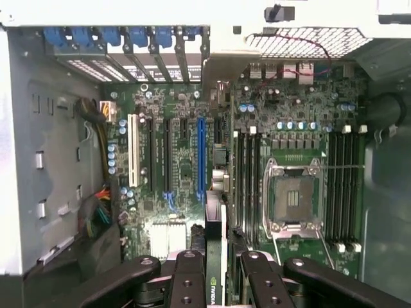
what is distance of the case walls at (38, 160) to the camera
Roughly is fine. Spell it out.
=> Nineteen centimetres.
Estimate the distance between the camera and the motherboard at (180, 174). Roughly is fine. Spell it out.
=> Thirty-one centimetres.
Which of the spot at (211, 16) and the graphics card at (214, 225) is at the greater distance from the camera?
=> The spot at (211, 16).
Range to the spot at (175, 24)? Roughly is fine. Spell it out.
=> Sixteen centimetres.
So how far is the graphics card at (214, 225) from the motherboard at (180, 174)? Roughly is fine. Spell it out.
=> Nineteen centimetres.
Looking at this photo, is the spot at (123, 87) farther from the camera than the spot at (28, 188)?
=> Yep.
I'd like to know which is nearer the camera: the spot at (12, 76) or the spot at (48, 185).
=> The spot at (12, 76).
